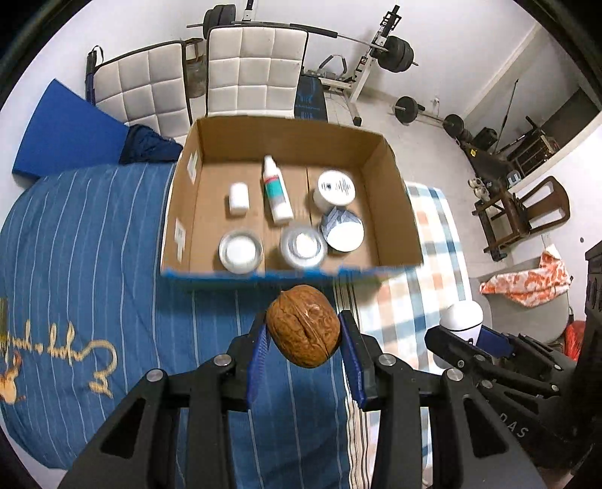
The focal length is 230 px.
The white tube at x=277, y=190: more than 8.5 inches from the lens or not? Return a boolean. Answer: true
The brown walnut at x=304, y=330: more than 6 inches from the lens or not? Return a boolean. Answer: false
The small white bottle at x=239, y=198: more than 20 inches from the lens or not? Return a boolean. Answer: false
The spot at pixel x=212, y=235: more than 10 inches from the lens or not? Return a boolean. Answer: true
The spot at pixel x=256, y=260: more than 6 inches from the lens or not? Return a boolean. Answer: true
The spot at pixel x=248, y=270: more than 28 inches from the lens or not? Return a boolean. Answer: false
